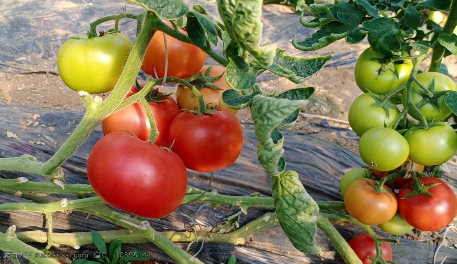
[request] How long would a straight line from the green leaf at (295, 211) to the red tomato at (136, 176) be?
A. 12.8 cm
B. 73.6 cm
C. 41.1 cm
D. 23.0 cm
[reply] A. 12.8 cm
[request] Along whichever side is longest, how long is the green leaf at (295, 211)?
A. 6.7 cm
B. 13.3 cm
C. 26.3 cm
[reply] A. 6.7 cm
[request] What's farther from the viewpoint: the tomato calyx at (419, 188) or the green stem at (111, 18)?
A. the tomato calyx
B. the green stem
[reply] A. the tomato calyx
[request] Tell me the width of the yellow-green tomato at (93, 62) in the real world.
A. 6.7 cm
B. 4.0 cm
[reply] A. 6.7 cm
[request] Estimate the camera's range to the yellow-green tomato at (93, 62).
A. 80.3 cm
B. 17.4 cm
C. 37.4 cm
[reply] C. 37.4 cm
